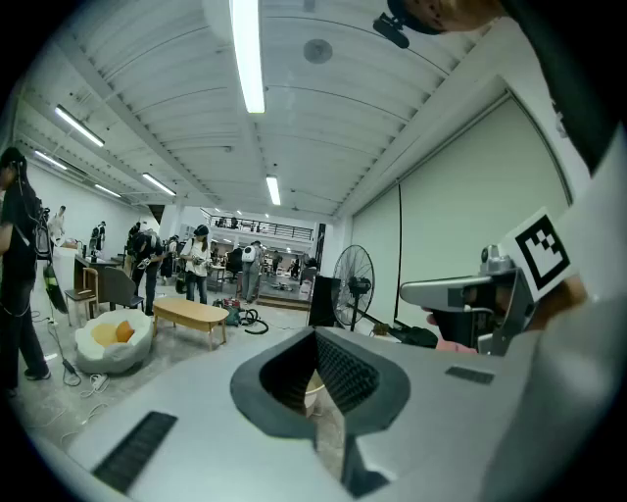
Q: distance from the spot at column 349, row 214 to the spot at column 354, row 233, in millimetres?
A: 552mm
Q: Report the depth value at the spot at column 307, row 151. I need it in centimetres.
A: 207.1cm
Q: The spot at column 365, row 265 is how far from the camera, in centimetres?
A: 136.4cm
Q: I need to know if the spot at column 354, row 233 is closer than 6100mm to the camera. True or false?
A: true
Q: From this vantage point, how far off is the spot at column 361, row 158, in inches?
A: 80.8in
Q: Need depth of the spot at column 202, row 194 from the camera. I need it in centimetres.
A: 350.8cm
